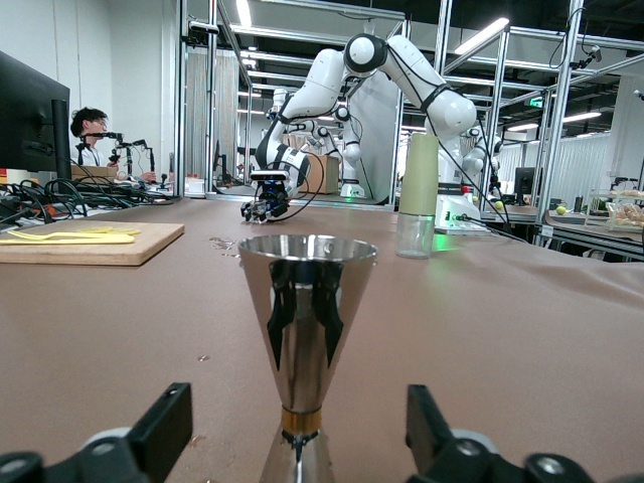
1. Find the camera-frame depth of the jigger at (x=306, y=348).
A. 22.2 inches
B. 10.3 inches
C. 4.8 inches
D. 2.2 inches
C.
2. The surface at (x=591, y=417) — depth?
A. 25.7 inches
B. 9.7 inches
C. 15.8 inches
B.
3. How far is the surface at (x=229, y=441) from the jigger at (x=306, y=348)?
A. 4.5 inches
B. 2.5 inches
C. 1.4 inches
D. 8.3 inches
A.
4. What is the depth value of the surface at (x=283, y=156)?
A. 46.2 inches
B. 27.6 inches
A.
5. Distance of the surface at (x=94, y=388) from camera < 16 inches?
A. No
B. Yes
B.
